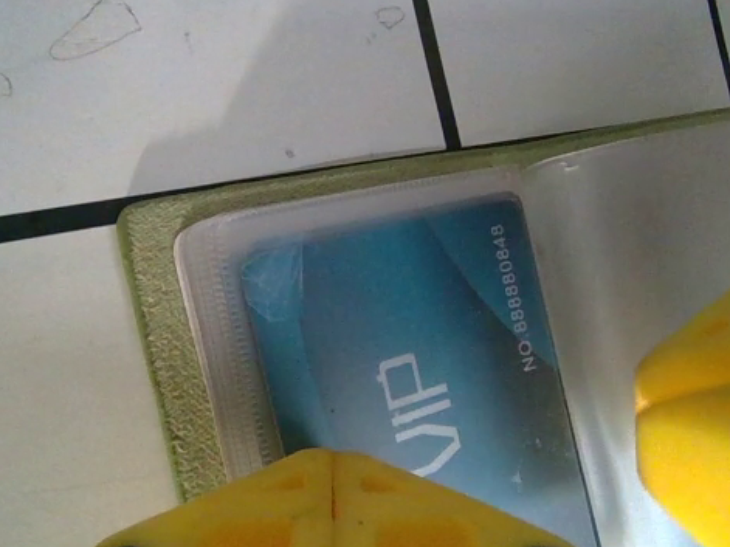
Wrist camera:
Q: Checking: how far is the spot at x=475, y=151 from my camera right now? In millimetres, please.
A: 126
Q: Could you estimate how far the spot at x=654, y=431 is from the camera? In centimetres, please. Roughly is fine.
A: 9
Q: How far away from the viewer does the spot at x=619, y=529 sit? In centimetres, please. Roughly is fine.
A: 12
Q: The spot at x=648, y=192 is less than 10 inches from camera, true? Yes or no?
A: yes
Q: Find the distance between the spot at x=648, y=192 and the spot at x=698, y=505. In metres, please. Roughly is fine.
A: 0.07
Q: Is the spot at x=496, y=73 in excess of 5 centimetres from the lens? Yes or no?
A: yes
